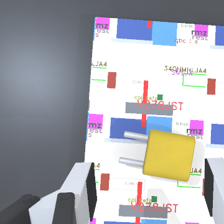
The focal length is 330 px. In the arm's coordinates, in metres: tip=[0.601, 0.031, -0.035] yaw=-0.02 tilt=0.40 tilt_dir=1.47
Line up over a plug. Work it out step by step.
Plug: at (164, 155)
Spot straight below the gripper: (146, 167)
Offset right in the image ≈ 0.013 m
Offset up in the image ≈ 0.008 m
Image right, in the arm's axes = (cos(yaw), sin(yaw)) = (cos(-0.02), sin(-0.02)) = (1.000, -0.020)
Image up, in the arm's axes = (-sin(yaw), cos(yaw)) = (0.020, 1.000)
Move = offset right · image right + offset up · image up = 0.013 · (1.000, -0.020) + 0.008 · (0.020, 1.000) = (0.013, 0.008) m
Goal = tip + move = (0.601, 0.031) + (0.013, 0.008) = (0.614, 0.039) m
Distance to move = √(0.013² + 0.008²) = 0.015 m
Lined up before the move (within 0.02 m)? 0.015 < 0.02, so yes
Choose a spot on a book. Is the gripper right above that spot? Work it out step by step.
Book: at (166, 97)
Spot straight below the gripper: (146, 167)
Offset right in the image ≈ 0.018 m
Offset up in the image ≈ 0.051 m
Image right, in the arm's axes = (cos(yaw), sin(yaw)) = (cos(-0.02), sin(-0.02)) = (1.000, -0.020)
Image up, in the arm's axes = (-sin(yaw), cos(yaw)) = (0.020, 1.000)
Move = offset right · image right + offset up · image up = 0.018 · (1.000, -0.020) + 0.051 · (0.020, 1.000) = (0.019, 0.051) m
Goal = tip + move = (0.601, 0.031) + (0.019, 0.051) = (0.620, 0.082) m
Distance to move = √(0.019² + 0.051²) = 0.054 m
Lined up (within 0.02 m)? 0.054 ≥ 0.02, so no
